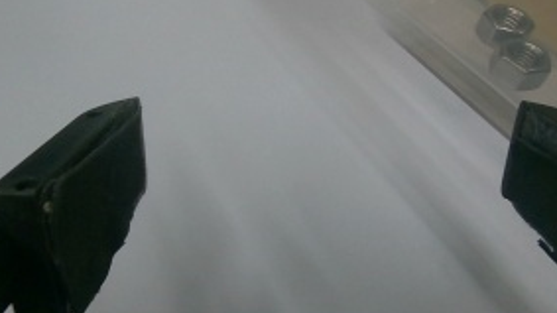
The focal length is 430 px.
the hex nut at <506, 24> overall length - 0.022m.
object width the hex nut at <506, 24> - 0.014m.
the steel nut at <520, 62> grasp width - 0.023m.
the hex nut at <506, 24> camera distance - 0.166m.
